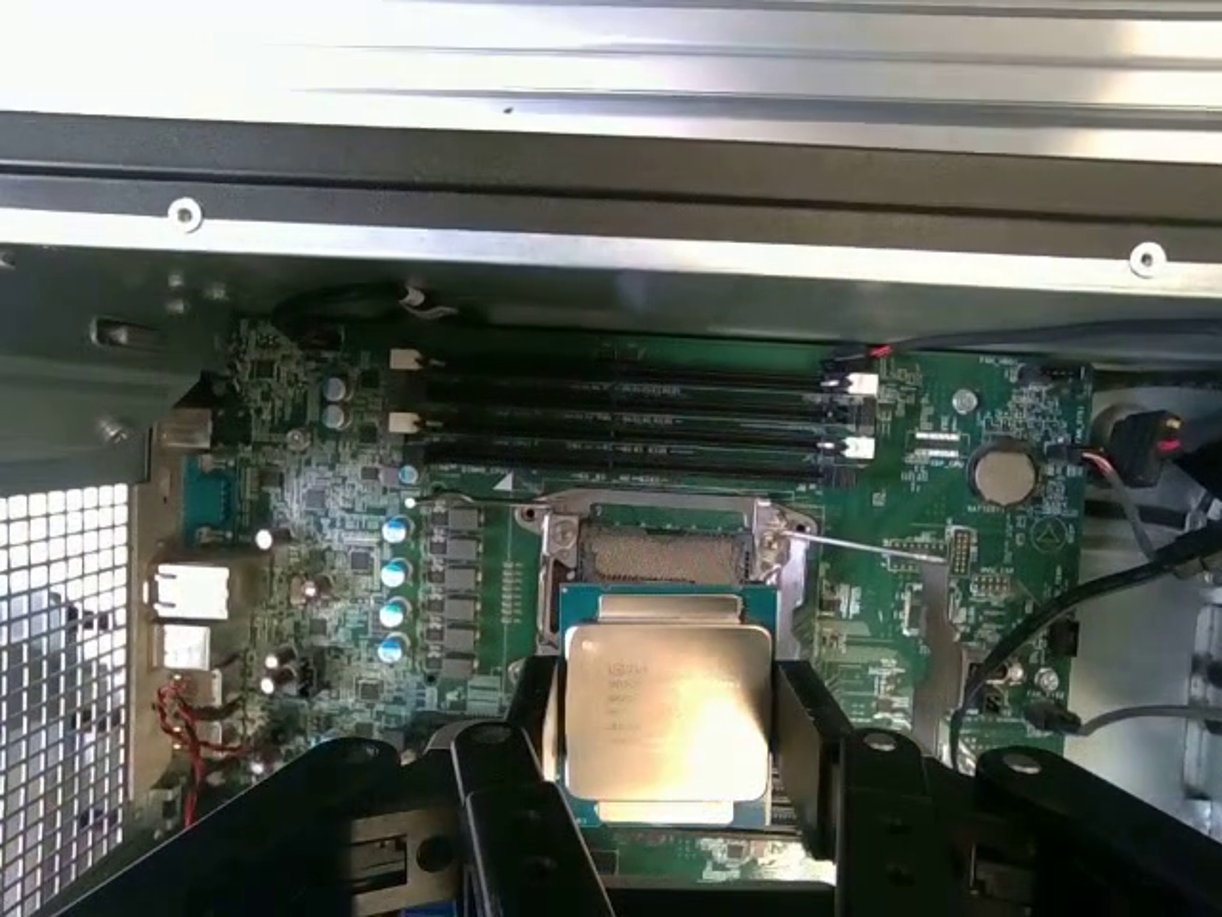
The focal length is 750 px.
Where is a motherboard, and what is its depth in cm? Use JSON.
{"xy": [430, 478], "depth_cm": 26.0}
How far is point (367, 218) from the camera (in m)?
0.107
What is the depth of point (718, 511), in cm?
25.9
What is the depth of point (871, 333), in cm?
22.8
